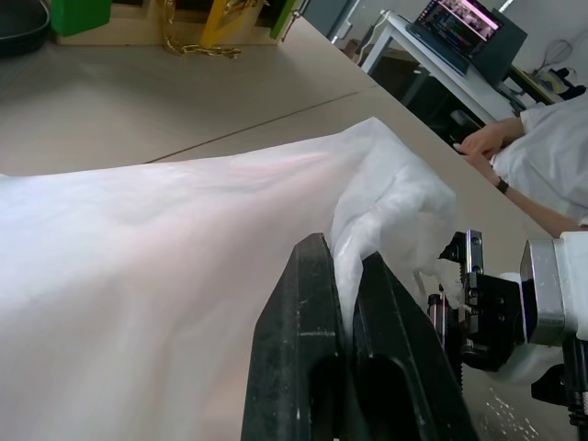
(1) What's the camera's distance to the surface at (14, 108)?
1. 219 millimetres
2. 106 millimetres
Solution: 1.
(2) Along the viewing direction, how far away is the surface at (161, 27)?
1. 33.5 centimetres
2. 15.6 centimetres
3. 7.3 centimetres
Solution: 1.
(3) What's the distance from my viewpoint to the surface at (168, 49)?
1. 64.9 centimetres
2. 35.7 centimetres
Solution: 2.
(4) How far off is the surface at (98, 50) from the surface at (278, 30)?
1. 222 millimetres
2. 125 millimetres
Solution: 1.
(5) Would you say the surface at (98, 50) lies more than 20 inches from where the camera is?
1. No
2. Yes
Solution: 1.
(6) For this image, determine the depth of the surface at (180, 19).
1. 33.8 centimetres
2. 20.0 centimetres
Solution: 1.
